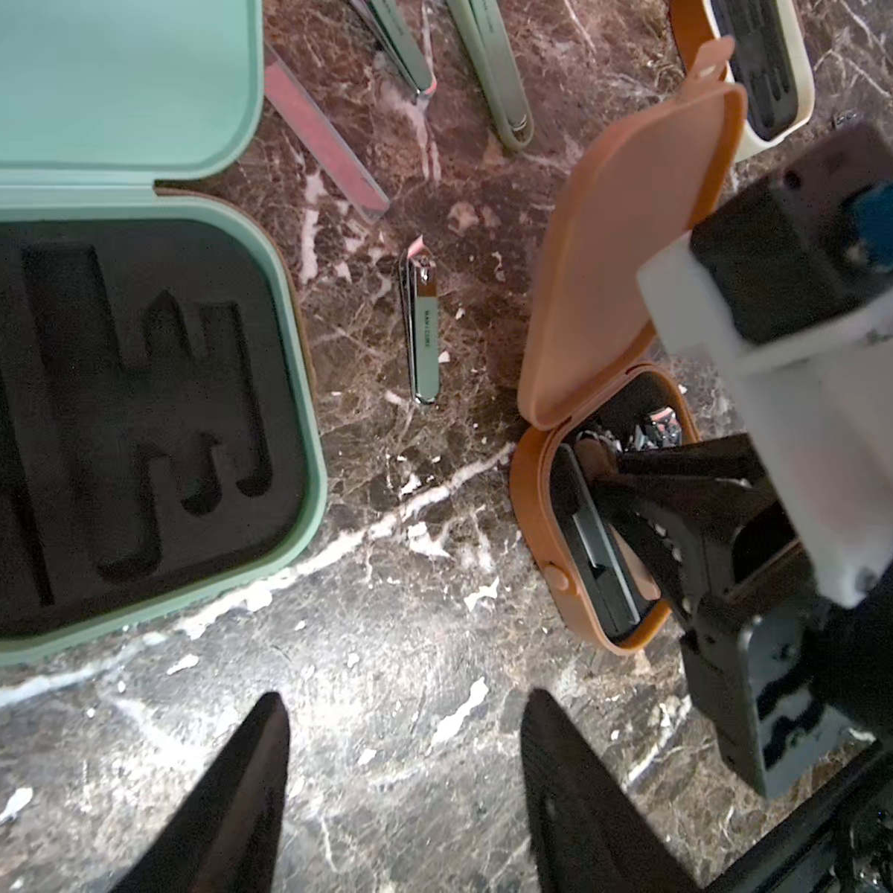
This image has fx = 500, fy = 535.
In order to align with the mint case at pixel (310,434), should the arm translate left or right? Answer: left
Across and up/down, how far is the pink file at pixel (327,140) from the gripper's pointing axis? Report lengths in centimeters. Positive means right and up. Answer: [-2.8, 9.5]
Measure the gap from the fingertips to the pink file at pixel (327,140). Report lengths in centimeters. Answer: 18.1
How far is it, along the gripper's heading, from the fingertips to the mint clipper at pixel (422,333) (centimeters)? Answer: 12.8
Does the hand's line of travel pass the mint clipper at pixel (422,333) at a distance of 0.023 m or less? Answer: Nope.
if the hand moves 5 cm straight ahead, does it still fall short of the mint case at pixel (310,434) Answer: Yep.
